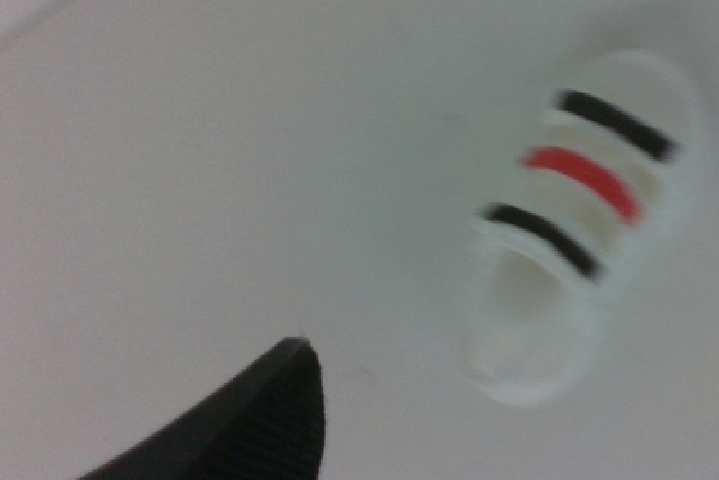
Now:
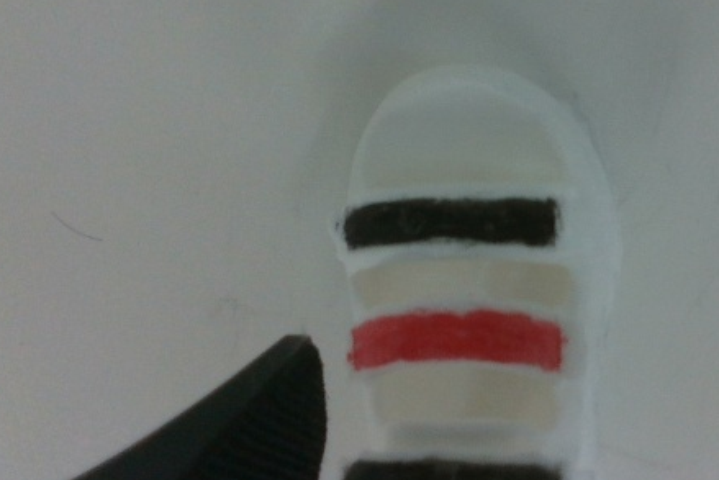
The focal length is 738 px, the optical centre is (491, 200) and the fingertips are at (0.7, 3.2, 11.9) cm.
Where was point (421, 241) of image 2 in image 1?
[597, 123]
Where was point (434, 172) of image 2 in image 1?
[622, 99]
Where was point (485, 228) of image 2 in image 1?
[633, 134]
